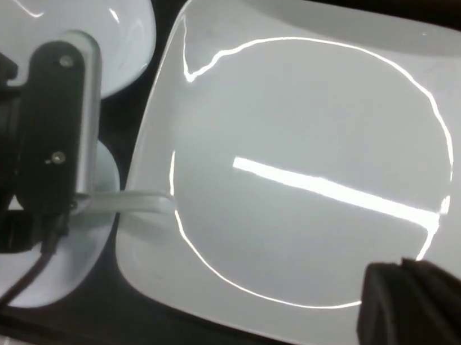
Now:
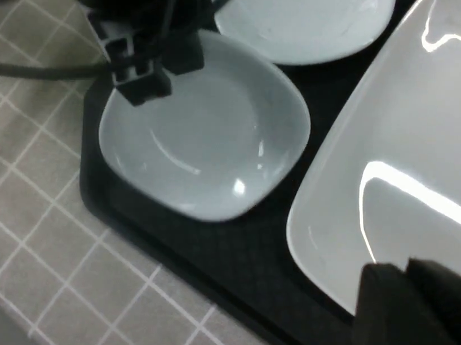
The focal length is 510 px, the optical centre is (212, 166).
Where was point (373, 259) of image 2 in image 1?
[205, 260]
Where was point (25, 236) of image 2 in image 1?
out of view
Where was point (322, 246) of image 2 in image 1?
[156, 264]
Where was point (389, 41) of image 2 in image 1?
[162, 63]
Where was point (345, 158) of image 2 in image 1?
[155, 178]
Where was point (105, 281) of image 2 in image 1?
out of view
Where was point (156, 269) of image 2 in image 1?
[5, 343]
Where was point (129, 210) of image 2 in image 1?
out of view
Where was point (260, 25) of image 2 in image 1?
hidden
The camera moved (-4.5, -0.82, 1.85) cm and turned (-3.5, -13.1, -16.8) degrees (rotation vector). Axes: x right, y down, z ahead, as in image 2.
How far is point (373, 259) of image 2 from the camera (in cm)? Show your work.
In image 1: (205, 260)
Lens distortion: small
Corrected for the turn = (205, 260) rotated by (3.5, 13.1, 16.8) degrees = (298, 241)
Shift in x = 298 − 373 = -75 px
Pixels from centre = 298 − 212 = 86 px
Depth = (focal length × move right − pixels from centre × move ahead) ÷ shift = (510 × (-4.5) − 86 × 1.85) ÷ (-75) = (-2295 − 159.1) ÷ (-75) = -2454.1 ÷ (-75) = 32.7 cm
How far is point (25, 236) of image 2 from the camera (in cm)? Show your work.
In image 1: out of view, so can't triangulate
Depth ≈ 39.2 cm
